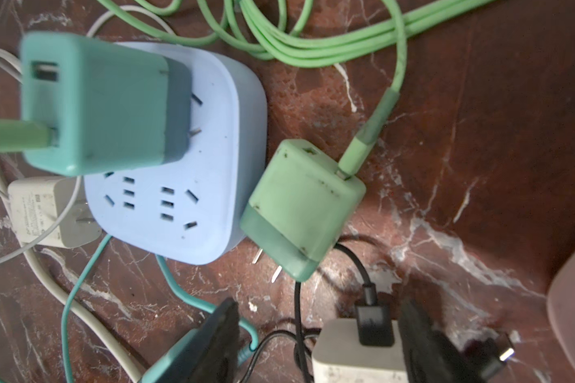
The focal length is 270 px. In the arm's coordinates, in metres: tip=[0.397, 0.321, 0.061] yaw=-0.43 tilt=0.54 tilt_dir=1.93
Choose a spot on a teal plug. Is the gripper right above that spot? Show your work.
Teal plug: pixel (107, 94)
Where the gripper would land: (345, 259)
Gap right in the picture ≈ -0.060 m
Gap up in the picture ≈ 0.069 m
Picture right, in the arm's axes = (cos(yaw), sin(yaw)) = (cos(-0.43), sin(-0.43)) = (0.909, -0.417)
Picture up, in the arm's axes = (-sin(yaw), cos(yaw)) = (0.417, 0.909)
Move = gap right × picture right + gap up × picture up = -0.060 × (0.909, -0.417) + 0.069 × (0.417, 0.909) = (-0.026, 0.088) m
Target = tip + move = (0.397, 0.321) + (-0.026, 0.088) = (0.371, 0.409) m
Distance to move = √((-0.026)² + 0.088²) = 0.092 m
Lined up (within 0.02 m)? 0.092 ≥ 0.02, so no
